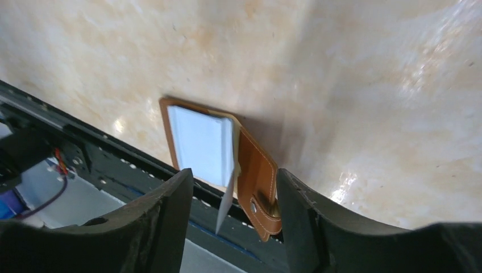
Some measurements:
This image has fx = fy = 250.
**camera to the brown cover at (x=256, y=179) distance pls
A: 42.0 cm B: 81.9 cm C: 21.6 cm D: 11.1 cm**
C

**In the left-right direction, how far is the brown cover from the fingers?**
1.8 cm to the right

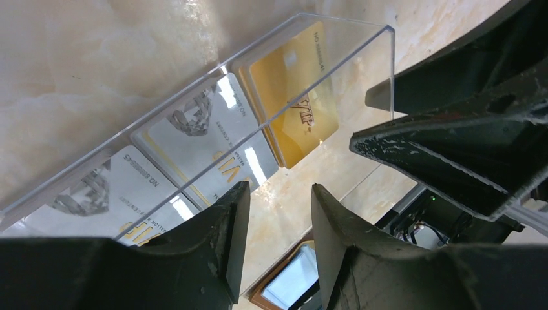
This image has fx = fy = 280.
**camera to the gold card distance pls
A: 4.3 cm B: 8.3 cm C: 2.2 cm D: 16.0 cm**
D

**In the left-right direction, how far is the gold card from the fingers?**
0.1 cm to the right

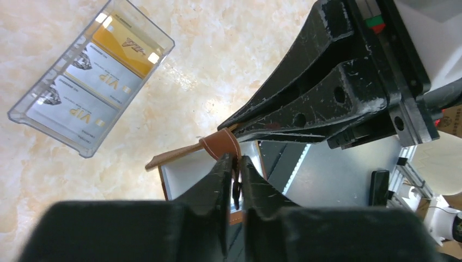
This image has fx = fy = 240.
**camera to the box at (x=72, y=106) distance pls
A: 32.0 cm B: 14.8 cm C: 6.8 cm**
A

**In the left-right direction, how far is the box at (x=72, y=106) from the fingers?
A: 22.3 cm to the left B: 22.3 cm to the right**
A

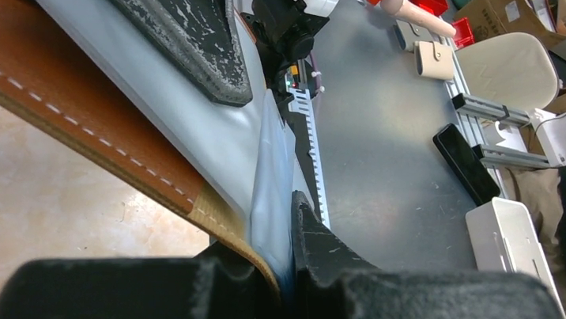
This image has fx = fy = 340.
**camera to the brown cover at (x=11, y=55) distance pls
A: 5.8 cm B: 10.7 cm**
A

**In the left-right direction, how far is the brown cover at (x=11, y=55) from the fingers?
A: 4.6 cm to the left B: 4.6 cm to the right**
A

